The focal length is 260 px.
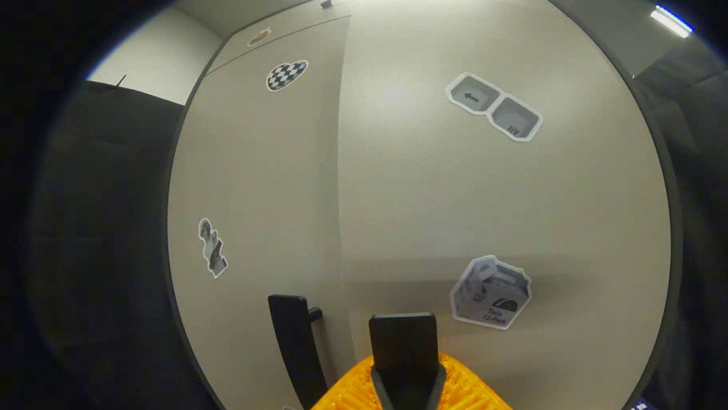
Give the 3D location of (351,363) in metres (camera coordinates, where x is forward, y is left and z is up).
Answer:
(0.161, 0.015, -0.133)

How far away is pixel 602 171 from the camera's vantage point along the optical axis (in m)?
0.11

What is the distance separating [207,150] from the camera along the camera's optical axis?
240 mm

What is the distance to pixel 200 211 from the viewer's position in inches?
8.98

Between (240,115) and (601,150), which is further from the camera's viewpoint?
(240,115)

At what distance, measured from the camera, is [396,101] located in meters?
0.15

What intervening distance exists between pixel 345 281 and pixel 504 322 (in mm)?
97

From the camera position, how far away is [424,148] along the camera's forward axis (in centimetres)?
14.3

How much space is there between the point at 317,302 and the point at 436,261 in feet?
0.32

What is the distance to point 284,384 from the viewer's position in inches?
6.97

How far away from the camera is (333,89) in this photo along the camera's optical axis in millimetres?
199

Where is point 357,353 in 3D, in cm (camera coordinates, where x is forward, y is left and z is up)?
(13.8, 0.8, -10.5)

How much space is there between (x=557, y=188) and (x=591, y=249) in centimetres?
4.9

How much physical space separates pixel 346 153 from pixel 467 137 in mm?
72

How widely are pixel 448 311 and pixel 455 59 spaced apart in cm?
18.9

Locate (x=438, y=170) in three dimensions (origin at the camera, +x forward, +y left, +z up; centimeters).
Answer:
(13.9, -4.1, 2.3)

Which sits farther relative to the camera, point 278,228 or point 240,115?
point 240,115

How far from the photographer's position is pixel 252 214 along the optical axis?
20.3 centimetres

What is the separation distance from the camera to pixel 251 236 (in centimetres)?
20.1

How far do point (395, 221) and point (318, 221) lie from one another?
0.214 feet

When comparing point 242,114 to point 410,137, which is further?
point 242,114
